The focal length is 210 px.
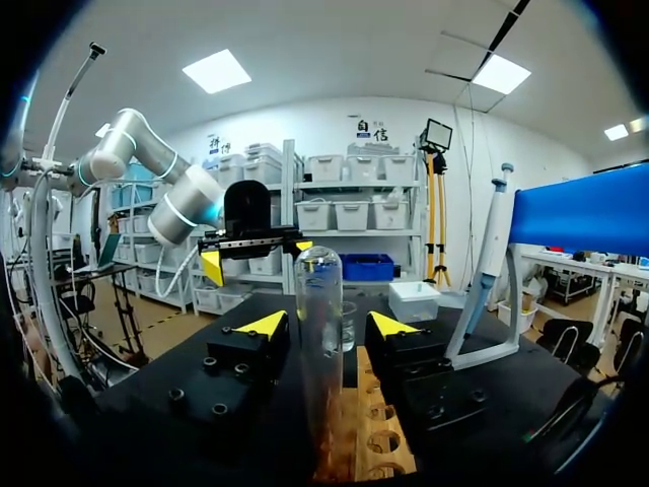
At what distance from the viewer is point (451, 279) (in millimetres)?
2167

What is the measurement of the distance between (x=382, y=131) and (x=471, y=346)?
2.43 meters

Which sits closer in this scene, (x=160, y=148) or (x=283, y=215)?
(x=160, y=148)

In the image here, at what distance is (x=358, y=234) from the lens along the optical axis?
172.8 centimetres

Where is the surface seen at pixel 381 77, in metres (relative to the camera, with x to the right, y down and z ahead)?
(0.584, -1.757, 1.829)

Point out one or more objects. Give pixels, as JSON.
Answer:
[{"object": "clear test tube", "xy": [318, 304]}]

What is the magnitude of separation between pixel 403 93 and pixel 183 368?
9.663 ft

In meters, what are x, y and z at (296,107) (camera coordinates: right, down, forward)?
(-0.410, -1.653, 2.347)

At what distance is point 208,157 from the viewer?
8.165 feet

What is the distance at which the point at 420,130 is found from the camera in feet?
7.12

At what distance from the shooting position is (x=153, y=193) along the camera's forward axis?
2202 mm

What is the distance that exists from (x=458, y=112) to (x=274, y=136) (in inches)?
96.59

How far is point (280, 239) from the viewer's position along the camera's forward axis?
29.4 cm

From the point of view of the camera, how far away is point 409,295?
1.488 ft

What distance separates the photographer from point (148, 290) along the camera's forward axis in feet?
7.05

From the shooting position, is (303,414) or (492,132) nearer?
(303,414)

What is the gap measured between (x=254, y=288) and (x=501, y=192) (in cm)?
225.4

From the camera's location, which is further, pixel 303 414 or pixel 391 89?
pixel 391 89
